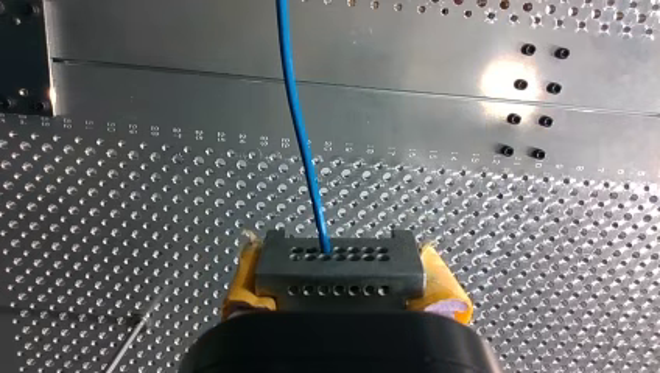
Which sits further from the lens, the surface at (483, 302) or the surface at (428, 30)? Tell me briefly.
The surface at (483, 302) is the farther one.
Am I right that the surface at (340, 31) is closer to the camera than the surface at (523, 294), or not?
Yes
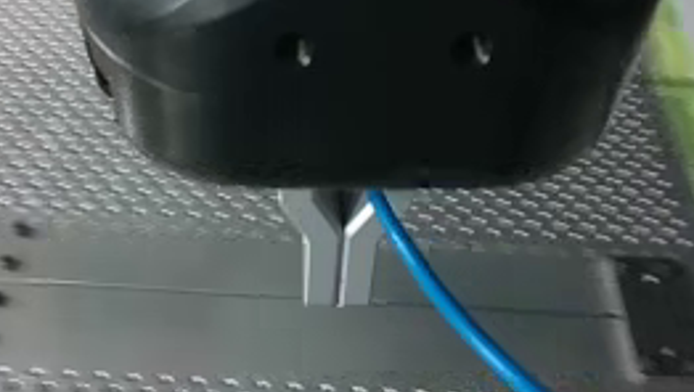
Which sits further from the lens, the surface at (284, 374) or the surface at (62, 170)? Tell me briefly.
The surface at (62, 170) is the farther one.
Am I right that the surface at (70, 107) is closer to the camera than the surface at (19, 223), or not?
No
